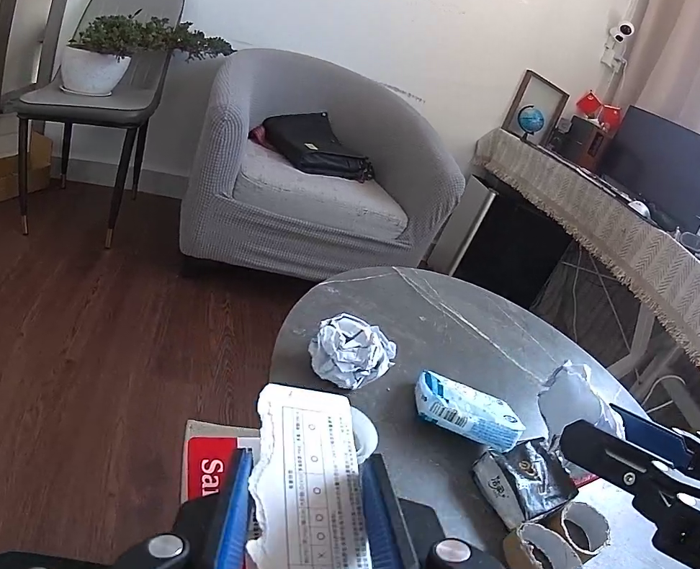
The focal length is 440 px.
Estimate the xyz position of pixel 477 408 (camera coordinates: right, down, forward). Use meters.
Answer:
(0.086, 0.079, 0.276)

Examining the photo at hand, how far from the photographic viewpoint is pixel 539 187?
143.4cm

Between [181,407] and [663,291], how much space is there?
1164 millimetres

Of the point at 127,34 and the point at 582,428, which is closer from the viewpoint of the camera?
the point at 582,428

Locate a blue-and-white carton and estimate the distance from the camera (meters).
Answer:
[466, 413], 0.273 meters

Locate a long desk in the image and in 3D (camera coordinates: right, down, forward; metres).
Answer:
(670, 264), at (0.805, -0.084, 0.897)

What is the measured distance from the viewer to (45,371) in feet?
2.478

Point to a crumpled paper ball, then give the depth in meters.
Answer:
[353, 350], 0.274 meters

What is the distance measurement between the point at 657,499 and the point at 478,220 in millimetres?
1619

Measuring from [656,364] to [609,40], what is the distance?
1445 millimetres

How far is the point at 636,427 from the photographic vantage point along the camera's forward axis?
184mm

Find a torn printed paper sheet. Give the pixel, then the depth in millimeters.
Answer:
[317, 510], 102 millimeters

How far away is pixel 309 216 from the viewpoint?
3.680 ft

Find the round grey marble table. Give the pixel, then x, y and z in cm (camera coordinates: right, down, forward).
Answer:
(454,307), at (11.2, 2.2, 46.3)

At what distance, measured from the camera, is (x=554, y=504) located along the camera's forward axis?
0.238m

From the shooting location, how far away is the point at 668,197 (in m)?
1.297

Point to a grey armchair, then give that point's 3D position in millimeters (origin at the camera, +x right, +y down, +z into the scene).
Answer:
(313,197), at (-89, -222, 1111)

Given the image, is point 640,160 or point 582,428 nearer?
point 582,428

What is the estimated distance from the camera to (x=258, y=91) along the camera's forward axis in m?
1.295

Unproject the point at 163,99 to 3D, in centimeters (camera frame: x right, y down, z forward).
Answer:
(-64.8, -69.6, 141.1)

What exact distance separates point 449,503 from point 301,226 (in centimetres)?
95.6

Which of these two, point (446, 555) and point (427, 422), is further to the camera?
point (427, 422)

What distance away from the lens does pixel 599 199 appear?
3.821 ft
